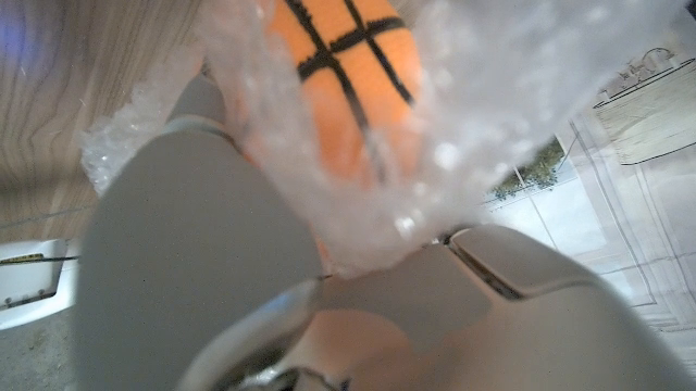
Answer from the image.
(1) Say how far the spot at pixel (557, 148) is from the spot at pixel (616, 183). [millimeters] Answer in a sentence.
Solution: It comes to 108 mm.
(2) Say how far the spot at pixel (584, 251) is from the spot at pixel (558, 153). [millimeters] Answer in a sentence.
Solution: It comes to 206 mm.
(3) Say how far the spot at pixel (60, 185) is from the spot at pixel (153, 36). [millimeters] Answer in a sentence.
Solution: It comes to 338 mm.
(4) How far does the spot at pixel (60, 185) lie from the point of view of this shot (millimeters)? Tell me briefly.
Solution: 397 mm from the camera.
